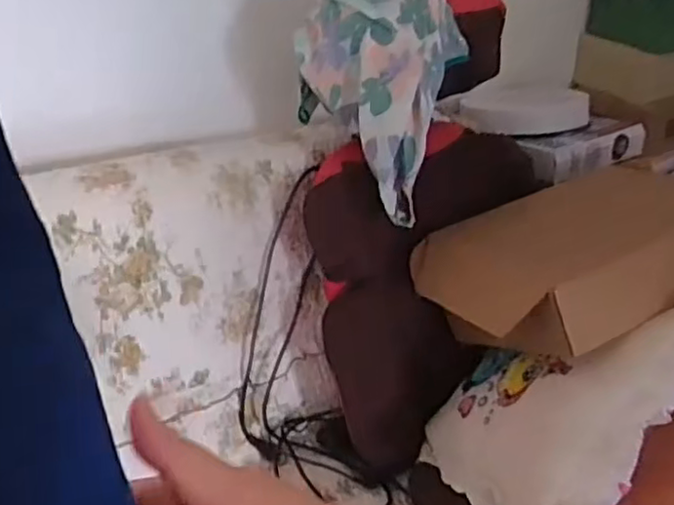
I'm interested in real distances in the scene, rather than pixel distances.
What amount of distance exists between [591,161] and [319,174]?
0.548m

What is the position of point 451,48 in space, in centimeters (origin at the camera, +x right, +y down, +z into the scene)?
(15.0, -26.9, 90.7)

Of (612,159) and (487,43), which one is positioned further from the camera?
(612,159)

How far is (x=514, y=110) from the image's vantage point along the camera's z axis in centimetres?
140.6

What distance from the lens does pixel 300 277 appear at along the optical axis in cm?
103.3

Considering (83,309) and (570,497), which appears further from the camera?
(83,309)

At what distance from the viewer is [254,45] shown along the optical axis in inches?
43.26

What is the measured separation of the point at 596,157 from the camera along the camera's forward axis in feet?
4.085

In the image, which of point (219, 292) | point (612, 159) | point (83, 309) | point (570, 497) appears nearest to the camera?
point (570, 497)

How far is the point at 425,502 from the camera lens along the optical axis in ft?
3.116

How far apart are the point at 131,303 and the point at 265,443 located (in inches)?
12.04

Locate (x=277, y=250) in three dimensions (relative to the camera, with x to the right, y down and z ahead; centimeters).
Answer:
(-8.8, -0.3, 100.3)

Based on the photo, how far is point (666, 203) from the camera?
1.026 m

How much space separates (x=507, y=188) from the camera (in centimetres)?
108.8

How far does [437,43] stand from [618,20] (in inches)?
32.81

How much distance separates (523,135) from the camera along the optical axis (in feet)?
4.190

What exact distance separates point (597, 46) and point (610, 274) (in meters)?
0.838

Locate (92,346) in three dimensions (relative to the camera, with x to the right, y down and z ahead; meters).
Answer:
(-0.318, 0.122, 0.881)

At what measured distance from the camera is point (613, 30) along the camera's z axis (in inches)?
60.27

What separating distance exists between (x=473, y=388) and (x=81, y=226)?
0.569m

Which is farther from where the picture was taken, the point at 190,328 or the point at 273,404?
the point at 273,404

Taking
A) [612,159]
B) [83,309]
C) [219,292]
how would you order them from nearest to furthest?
[83,309] → [219,292] → [612,159]

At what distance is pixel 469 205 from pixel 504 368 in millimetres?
298
